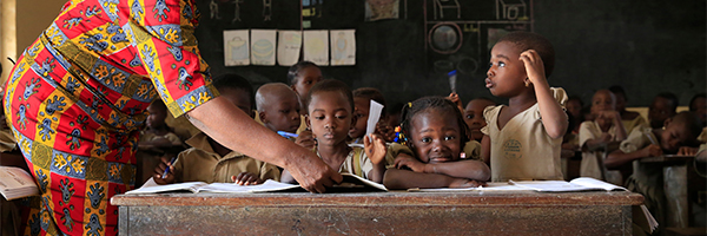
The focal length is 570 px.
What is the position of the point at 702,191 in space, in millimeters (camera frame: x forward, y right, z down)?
(5453, 3328, 702)

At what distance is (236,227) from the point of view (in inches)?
49.7

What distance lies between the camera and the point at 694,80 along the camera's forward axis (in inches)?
288

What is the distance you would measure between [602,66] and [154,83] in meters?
6.81

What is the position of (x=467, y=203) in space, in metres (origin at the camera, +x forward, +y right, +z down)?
(1.22, 0.24, 0.18)

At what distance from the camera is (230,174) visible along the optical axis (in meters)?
2.45

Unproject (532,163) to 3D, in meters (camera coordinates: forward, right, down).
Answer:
(2.17, 0.68, 0.17)

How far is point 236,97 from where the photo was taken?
2.79 m

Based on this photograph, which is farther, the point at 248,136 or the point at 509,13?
the point at 509,13

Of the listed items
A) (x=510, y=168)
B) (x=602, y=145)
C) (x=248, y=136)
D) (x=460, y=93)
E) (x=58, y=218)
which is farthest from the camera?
(x=460, y=93)

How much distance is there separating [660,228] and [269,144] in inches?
164

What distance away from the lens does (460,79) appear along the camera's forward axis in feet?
23.1

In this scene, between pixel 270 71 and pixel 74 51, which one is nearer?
pixel 74 51

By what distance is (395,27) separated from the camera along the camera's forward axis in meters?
7.11

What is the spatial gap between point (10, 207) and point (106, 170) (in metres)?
0.32

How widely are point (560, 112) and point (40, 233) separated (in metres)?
1.75

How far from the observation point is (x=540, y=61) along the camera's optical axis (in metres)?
2.03

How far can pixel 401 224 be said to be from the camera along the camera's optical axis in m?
1.24

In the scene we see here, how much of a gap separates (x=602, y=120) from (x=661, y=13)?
6.86ft

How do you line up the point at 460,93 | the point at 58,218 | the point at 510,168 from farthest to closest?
the point at 460,93 → the point at 510,168 → the point at 58,218

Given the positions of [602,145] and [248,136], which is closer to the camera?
[248,136]

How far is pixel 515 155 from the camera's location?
7.21ft

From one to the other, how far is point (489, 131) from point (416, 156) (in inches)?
18.5
